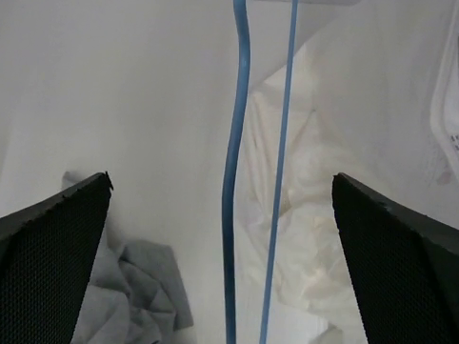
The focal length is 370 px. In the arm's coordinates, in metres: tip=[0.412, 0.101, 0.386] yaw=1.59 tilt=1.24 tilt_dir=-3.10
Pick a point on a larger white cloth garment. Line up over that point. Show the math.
Larger white cloth garment: at (372, 73)
Where the gripper would land: (238, 244)
Offset right in the picture: about 0.144 m
Offset up in the picture: about 0.157 m
Picture right, in the arm's axes = (cos(yaw), sin(yaw)) = (cos(1.59), sin(1.59)) = (-0.019, 1.000)
Picture up, in the arm's axes = (-sin(yaw), cos(yaw)) = (-1.000, -0.019)
Move = offset right * picture right + offset up * picture up = 0.144 * (-0.019, 1.000) + 0.157 * (-1.000, -0.019) = (-0.160, 0.141) m
New position = tip + move = (0.412, 0.101) + (-0.160, 0.141) = (0.252, 0.242) m
Length of the move = sqrt((-0.160)^2 + 0.141^2) = 0.213 m
Lined up already (within 0.02 m)? 0.213 >= 0.02, so no
